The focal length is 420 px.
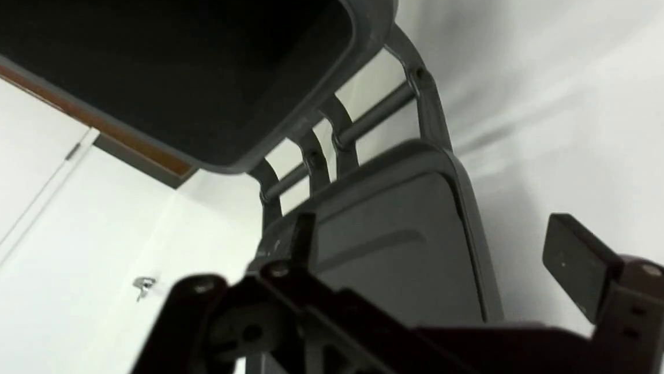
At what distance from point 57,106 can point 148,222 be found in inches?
35.38

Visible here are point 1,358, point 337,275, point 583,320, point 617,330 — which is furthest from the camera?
point 1,358

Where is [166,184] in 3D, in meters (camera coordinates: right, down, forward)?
(-1.084, -0.014, 2.829)

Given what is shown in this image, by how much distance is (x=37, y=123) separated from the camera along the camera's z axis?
2.543 metres

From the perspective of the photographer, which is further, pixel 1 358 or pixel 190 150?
pixel 1 358

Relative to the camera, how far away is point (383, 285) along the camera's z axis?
0.476 meters

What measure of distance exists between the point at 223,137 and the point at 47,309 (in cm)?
200.9

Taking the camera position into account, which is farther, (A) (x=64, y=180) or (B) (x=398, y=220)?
(A) (x=64, y=180)

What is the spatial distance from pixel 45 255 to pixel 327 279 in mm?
2231

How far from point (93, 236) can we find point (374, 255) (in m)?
2.359

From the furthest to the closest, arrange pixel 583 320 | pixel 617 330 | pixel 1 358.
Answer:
pixel 1 358
pixel 583 320
pixel 617 330

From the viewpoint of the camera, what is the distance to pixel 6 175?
231.2 cm

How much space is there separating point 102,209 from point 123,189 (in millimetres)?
183

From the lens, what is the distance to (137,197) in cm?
267.6

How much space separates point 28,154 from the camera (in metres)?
2.427

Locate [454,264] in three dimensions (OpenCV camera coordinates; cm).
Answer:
(11.6, 7.3, 39.7)

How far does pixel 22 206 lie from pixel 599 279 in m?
2.739

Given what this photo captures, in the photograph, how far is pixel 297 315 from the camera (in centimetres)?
9.9

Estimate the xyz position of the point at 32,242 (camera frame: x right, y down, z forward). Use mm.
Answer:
(-1527, 281, 2232)

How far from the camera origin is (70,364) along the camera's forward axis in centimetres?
206.1

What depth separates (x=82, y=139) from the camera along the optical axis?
8.710 feet

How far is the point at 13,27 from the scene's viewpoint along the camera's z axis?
0.566 meters

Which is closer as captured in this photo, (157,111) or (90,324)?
(157,111)
